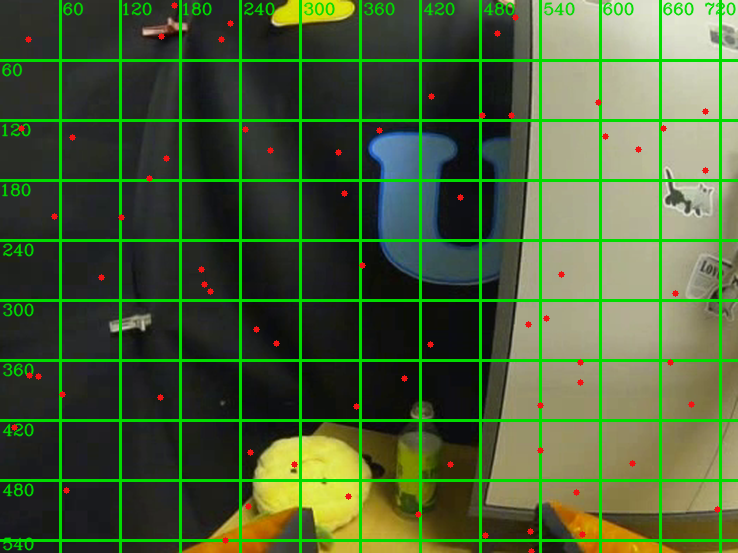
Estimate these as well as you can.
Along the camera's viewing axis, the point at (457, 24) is 0.74 m out.
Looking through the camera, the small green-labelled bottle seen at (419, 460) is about 0.57 m away.
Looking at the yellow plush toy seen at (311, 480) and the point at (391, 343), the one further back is the point at (391, 343).
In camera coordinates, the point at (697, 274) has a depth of 0.34 m.
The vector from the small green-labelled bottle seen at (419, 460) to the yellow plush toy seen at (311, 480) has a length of 0.15 m.
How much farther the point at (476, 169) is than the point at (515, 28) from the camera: 0.42 m.
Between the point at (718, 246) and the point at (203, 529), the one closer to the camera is the point at (718, 246).
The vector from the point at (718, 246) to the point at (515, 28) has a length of 0.31 m.
